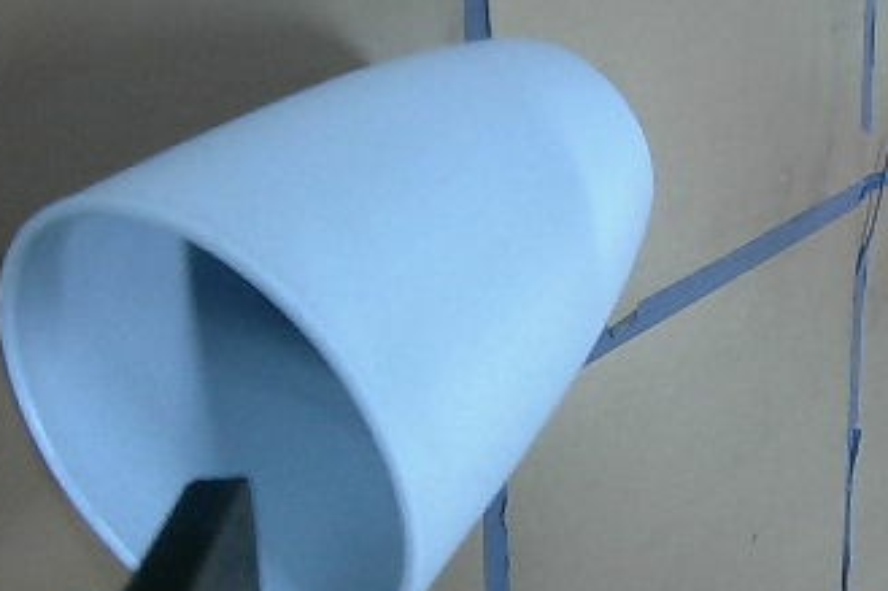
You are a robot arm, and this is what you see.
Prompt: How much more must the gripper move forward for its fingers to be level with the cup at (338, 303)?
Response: That'd be 1.0 cm.

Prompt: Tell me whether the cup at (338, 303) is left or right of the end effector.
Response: For the cup at (338, 303), it's left.

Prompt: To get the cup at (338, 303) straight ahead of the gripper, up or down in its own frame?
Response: Move the gripper up.

